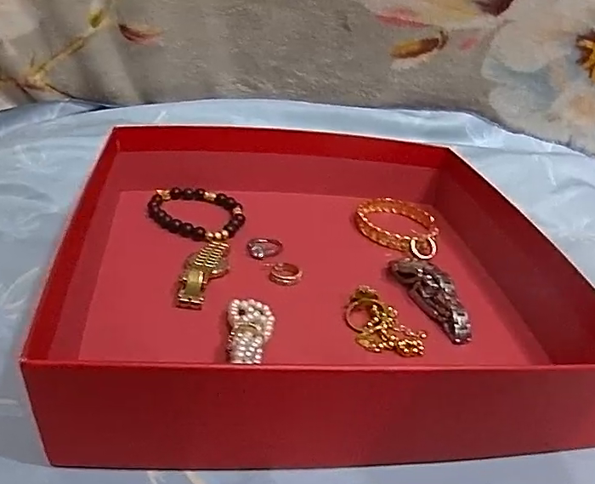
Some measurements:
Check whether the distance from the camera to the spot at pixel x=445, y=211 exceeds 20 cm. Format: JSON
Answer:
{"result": true}
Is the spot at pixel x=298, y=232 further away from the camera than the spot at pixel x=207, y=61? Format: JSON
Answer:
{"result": false}
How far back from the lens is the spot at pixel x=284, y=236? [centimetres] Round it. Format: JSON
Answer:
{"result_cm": 32}
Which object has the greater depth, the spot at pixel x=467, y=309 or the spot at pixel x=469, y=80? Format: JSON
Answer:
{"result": "spot at pixel x=469, y=80"}
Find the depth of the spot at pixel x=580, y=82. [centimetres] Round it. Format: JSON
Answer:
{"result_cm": 47}
